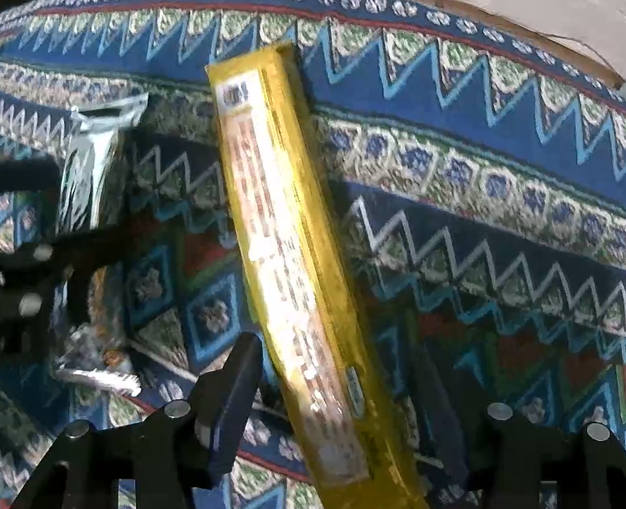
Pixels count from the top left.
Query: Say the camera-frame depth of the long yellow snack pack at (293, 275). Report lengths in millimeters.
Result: 110 millimetres
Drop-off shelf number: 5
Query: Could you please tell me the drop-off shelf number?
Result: Shelf number 5
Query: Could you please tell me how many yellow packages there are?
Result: There is one yellow package.
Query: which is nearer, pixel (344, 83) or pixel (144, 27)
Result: Pixel (344, 83)
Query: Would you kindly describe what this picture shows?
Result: A long yellow package and a shiny silver packet lie on a blue patterned cloth, with black gripper parts in the foreground.
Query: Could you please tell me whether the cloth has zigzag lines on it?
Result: Yes, the cloth has zigzag lines on it.
